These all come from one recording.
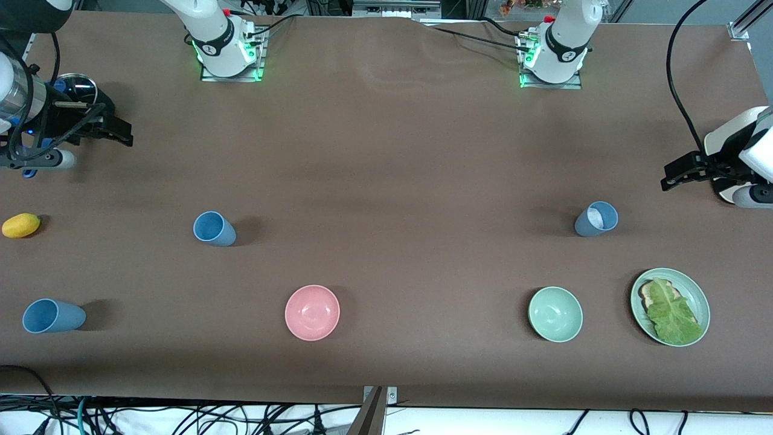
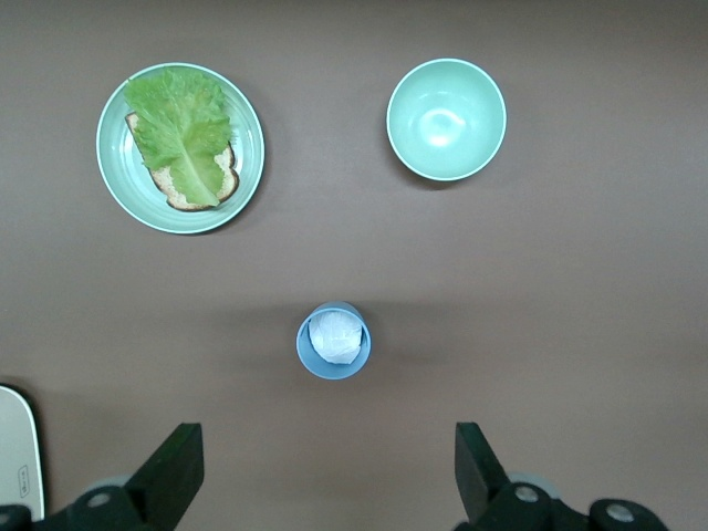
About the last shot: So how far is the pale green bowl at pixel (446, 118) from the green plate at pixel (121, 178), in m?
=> 0.405 m.
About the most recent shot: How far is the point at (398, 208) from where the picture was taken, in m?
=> 0.544 m.
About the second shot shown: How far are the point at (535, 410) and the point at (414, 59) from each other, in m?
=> 0.484 m.
